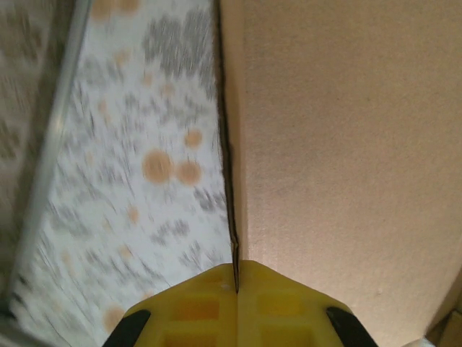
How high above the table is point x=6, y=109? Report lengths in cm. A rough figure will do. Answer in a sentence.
Relative to the table, the height of point x=6, y=109 is 2 centimetres.

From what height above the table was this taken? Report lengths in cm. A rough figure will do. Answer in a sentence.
The camera is 30 centimetres above the table.

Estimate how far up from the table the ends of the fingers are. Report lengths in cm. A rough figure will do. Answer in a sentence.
To bring its tips level with the table, the hand must descend 21 centimetres.

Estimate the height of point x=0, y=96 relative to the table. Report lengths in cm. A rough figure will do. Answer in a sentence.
Point x=0, y=96 is 3 centimetres above the table.

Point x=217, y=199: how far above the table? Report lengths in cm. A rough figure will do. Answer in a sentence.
Measured up from the table, point x=217, y=199 is at 0 centimetres.

